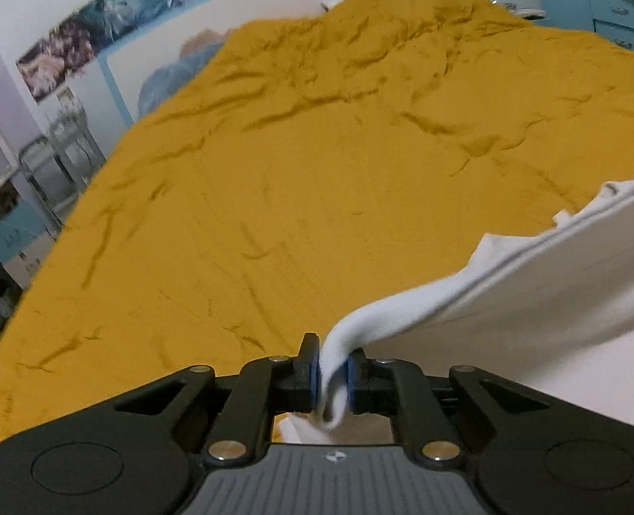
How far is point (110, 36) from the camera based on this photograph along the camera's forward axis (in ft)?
4.277

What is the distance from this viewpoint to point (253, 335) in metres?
0.279

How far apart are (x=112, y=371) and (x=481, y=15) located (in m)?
1.382

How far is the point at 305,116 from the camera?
652mm

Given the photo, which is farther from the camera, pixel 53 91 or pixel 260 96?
pixel 53 91

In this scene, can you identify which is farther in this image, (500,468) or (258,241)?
(258,241)

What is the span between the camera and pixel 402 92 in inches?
22.77

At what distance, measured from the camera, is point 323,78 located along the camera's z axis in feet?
2.744

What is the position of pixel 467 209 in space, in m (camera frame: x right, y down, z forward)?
(0.134, -0.043, 0.305)

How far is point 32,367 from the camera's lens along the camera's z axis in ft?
1.104

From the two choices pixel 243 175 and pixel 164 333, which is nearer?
pixel 164 333

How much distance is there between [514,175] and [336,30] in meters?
0.930

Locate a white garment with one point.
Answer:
(577,294)

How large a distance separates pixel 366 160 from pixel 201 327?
0.909ft

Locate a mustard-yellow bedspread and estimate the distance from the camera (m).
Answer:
(333, 166), 0.453 m

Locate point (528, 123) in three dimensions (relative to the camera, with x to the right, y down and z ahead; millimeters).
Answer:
(260, -166, 372)

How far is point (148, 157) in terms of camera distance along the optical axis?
76.0 cm

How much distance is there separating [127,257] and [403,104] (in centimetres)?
47.5

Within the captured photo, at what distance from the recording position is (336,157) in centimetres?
47.0
